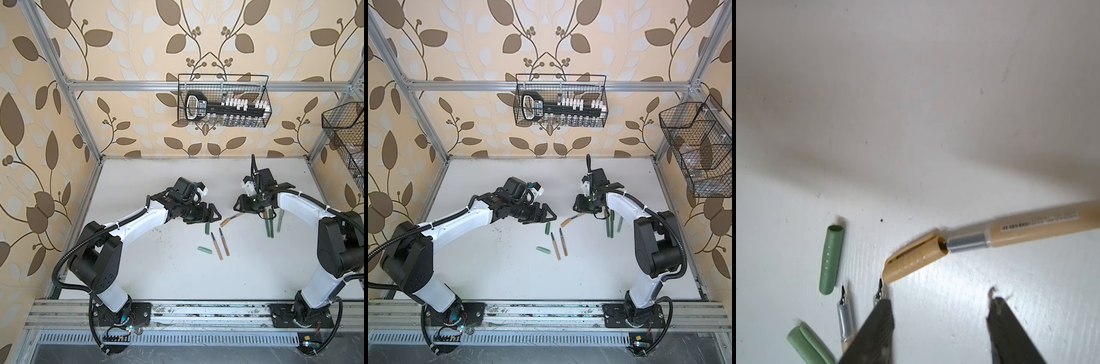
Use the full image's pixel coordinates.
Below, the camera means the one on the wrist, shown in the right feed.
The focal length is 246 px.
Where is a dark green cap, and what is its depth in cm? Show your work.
Position in the image: (831, 260)
Edges: (825, 295), (836, 223)
Size in the image = √((836 − 825)² + (295 − 223)²) = 73 px
Real size ≈ 6.1 cm
Distance = focal length × real size / size in the image = 246 × 6.1 / 73 = 20.6 cm
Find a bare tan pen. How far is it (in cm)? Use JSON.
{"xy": [845, 319], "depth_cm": 21.0}
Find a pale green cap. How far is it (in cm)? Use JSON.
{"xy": [810, 350], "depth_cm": 23.1}
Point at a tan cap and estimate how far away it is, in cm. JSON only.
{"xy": [915, 257], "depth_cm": 17.5}
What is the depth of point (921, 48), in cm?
16.9
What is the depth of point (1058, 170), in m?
0.142
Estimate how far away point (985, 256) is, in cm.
16.4
